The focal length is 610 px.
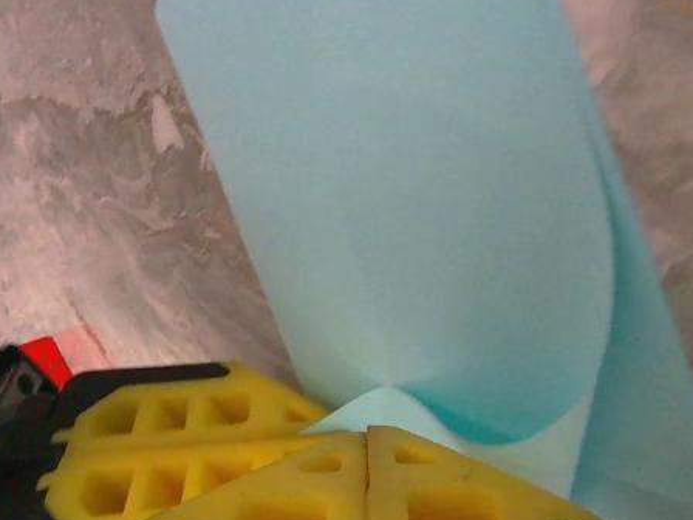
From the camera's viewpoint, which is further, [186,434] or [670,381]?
[186,434]

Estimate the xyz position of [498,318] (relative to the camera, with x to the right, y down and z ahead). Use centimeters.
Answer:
(2.4, 0.9, 9.7)

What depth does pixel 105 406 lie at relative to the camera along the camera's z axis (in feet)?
0.46

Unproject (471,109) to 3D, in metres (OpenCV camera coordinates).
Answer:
(0.019, -0.023, 0.089)

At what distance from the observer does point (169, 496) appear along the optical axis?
0.12 m

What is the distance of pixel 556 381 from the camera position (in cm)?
9.1

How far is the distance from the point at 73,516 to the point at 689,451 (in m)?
0.11

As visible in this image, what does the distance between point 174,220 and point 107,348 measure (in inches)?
6.18

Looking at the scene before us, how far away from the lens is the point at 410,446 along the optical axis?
3.34 inches

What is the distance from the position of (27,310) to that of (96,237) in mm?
294

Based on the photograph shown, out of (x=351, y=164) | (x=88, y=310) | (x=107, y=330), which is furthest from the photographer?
(x=88, y=310)

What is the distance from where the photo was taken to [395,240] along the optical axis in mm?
111

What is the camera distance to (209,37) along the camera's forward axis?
0.477 feet

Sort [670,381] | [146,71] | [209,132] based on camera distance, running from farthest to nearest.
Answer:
1. [146,71]
2. [209,132]
3. [670,381]

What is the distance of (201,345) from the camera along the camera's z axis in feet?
0.68

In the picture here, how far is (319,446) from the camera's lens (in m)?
0.09

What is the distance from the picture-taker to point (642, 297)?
3.01 inches

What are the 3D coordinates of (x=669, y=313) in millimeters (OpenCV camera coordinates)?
(40, 7, 74)

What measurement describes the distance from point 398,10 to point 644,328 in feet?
0.20

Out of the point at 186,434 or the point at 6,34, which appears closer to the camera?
the point at 186,434

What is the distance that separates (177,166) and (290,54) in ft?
0.24

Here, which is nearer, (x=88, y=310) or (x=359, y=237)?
(x=359, y=237)
